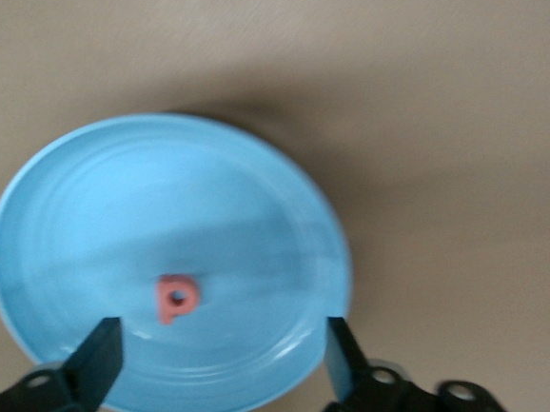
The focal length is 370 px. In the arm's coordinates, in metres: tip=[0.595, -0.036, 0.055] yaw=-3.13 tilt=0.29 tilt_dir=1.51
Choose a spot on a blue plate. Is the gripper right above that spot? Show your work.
Blue plate: at (66, 212)
Where the gripper would land: (232, 258)
Offset right in the picture ≈ -0.093 m
Offset up in the picture ≈ 0.031 m
Picture right, in the arm's axes = (cos(yaw), sin(yaw)) = (cos(-3.13), sin(-3.13)) = (-1.000, -0.012)
Picture up, in the arm's axes = (-sin(yaw), cos(yaw)) = (0.012, -1.000)
Move = offset right * picture right + offset up * picture up = -0.093 * (-1.000, -0.012) + 0.031 * (0.012, -1.000) = (0.093, -0.030) m
New position = tip + move = (0.595, -0.036) + (0.093, -0.030) = (0.688, -0.066) m
Distance to move = sqrt(0.093^2 + (-0.030)^2) = 0.098 m
Lined up (within 0.02 m)? 0.098 >= 0.02, so no
